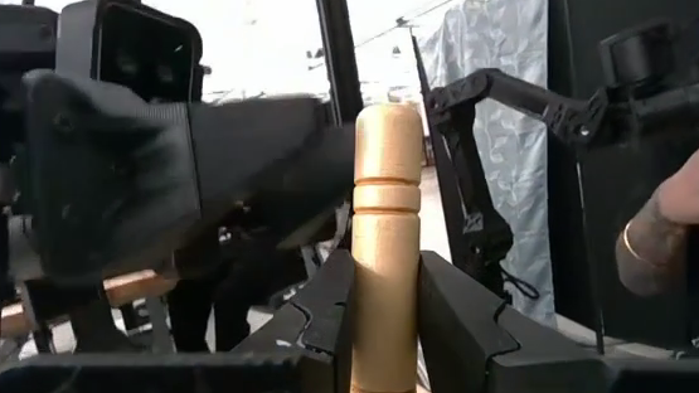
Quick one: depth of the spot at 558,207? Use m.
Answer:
2.09
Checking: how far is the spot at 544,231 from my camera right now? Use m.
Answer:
2.08
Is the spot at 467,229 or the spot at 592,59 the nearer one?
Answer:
spot at 467,229
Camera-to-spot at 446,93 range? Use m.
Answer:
0.69
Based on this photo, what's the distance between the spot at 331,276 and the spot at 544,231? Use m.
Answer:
2.23
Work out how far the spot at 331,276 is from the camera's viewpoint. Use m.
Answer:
0.09
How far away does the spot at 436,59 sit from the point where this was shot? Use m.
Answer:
2.31
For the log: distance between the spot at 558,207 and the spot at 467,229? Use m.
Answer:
1.61
